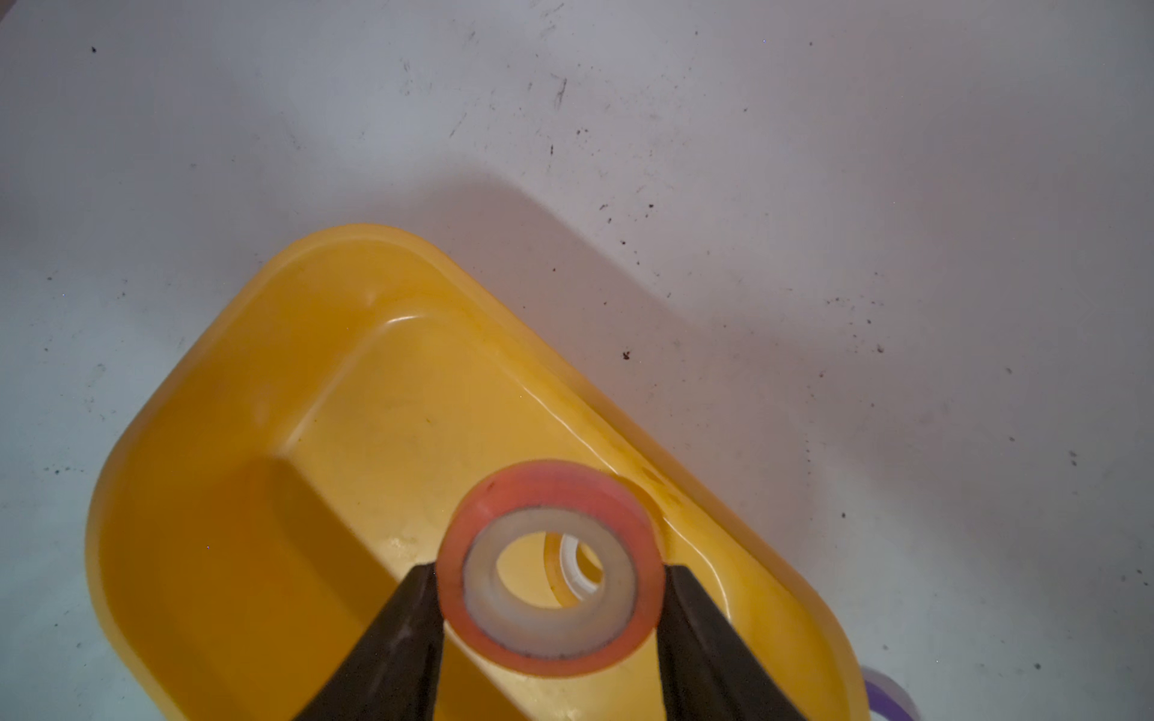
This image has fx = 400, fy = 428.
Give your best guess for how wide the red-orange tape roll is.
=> 5.2 cm.
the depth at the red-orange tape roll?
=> 9.0 cm.
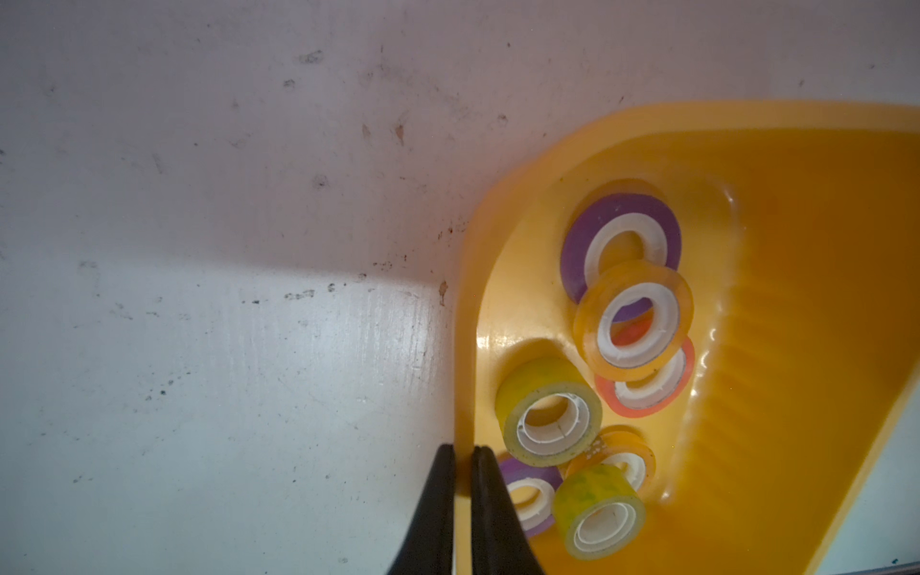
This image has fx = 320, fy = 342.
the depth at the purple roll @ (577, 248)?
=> 14.2 cm.
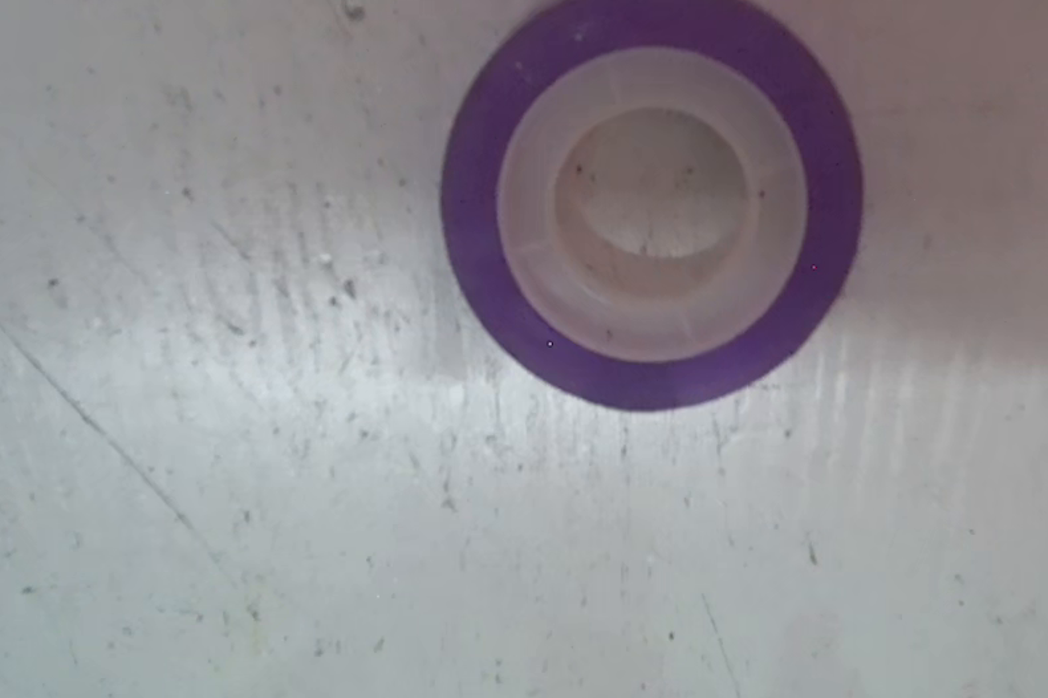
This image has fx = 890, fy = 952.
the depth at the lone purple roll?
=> 11.2 cm.
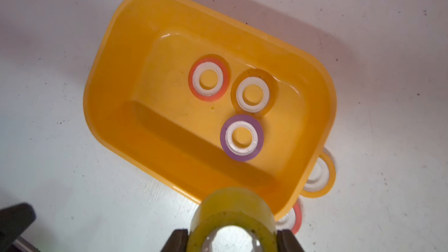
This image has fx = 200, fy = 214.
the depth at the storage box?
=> 25.6 cm.
